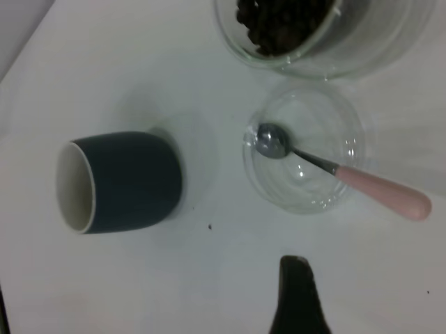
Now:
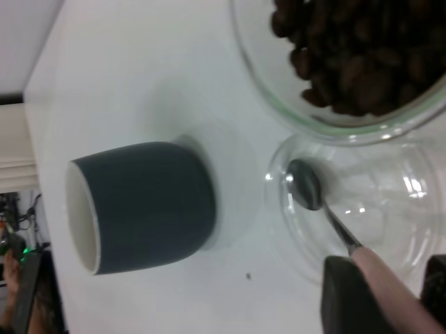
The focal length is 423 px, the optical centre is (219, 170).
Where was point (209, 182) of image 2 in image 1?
[176, 160]
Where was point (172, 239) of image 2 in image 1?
[150, 201]
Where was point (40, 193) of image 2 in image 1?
out of view
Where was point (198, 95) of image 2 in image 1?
[164, 94]
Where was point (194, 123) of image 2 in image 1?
[162, 116]
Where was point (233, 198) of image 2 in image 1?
[196, 168]
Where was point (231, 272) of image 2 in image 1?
[196, 230]
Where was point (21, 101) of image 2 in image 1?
out of view
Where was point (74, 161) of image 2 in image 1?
[73, 142]
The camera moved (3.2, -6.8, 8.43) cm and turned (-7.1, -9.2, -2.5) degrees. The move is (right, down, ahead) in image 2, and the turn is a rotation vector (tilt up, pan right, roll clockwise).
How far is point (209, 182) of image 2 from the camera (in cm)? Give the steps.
Same point in image 1: (176, 160)
Lens distortion: small
Corrected for the turn = (176, 160) rotated by (7.1, 9.2, 2.5) degrees = (246, 107)
Disparity in y = 107 - 182 = -75 px
Pixels from centre = 107 - 170 = -63 px
Depth = (focal length * move down - pixels from centre * move ahead) / disparity = (423 * (-6.8) - (-63) * 8.43) / (-75) = (-2876.4 - (-531.09)) / (-75) = -2345.31 / (-75) = 31.3 cm
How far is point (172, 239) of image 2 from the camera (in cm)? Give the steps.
Same point in image 1: (150, 201)
Lens distortion: small
Corrected for the turn = (150, 201) rotated by (7.1, 9.2, 2.5) degrees = (218, 147)
Disparity in y = 147 - 239 = -92 px
Pixels from centre = 147 - 170 = -23 px
Depth = (focal length * move down - pixels from centre * move ahead) / disparity = (423 * (-6.8) - (-23) * 8.43) / (-92) = (-2876.4 - (-193.89)) / (-92) = -2682.51 / (-92) = 29.2 cm
